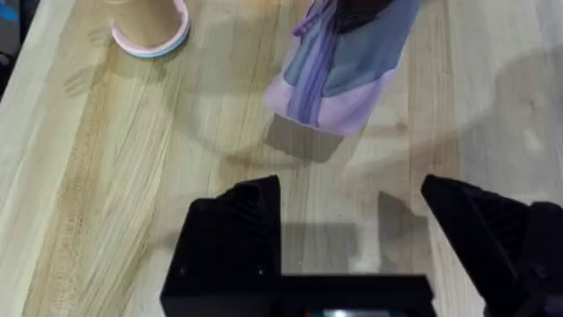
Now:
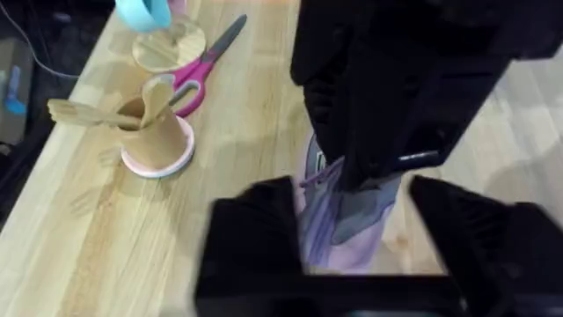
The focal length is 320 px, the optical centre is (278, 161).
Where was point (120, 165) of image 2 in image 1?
[111, 46]
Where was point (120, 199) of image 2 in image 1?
[114, 80]
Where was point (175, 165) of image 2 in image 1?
[169, 43]
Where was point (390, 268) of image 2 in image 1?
[387, 151]
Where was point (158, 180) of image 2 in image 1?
[152, 60]
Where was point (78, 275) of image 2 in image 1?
[78, 149]
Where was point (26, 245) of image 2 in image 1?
[25, 121]
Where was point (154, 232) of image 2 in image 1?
[150, 111]
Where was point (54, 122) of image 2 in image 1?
hidden
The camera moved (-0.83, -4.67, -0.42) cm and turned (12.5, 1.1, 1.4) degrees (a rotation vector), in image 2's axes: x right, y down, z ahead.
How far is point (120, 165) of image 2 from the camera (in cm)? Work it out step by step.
Same point in image 1: (111, 46)
Lens distortion: small
Without the rotation = (111, 46) rotated by (-12.5, -1.1, -1.4) degrees = (110, 123)
Disparity in y = 123 - 165 = -42 px
Pixels from centre = 123 - 161 = -38 px
Depth = (focal length * move down - pixels from centre * move ahead) / disparity = (320 * (-4.67) - (-38) * (-0.42)) / (-42) = (-1494.4 - 15.96) / (-42) = -1510.36 / (-42) = 36.0 cm
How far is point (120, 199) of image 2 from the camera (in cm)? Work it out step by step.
Same point in image 1: (114, 80)
Lens distortion: small
Without the rotation = (114, 80) rotated by (-12.5, -1.1, -1.4) degrees = (110, 155)
Disparity in y = 155 - 199 = -44 px
Pixels from centre = 155 - 161 = -6 px
Depth = (focal length * move down - pixels from centre * move ahead) / disparity = (320 * (-4.67) - (-6) * (-0.42)) / (-44) = (-1494.4 - 2.52) / (-44) = -1496.92 / (-44) = 34.0 cm
